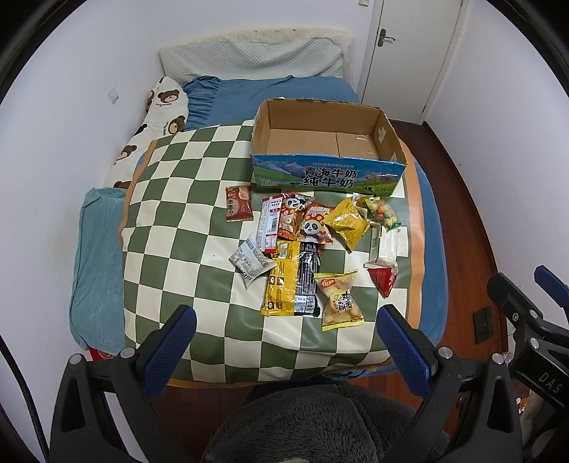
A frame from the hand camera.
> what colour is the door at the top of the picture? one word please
white
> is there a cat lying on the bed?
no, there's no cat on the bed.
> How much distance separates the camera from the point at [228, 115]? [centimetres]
115.4
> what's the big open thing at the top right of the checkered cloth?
an empty cardboard box
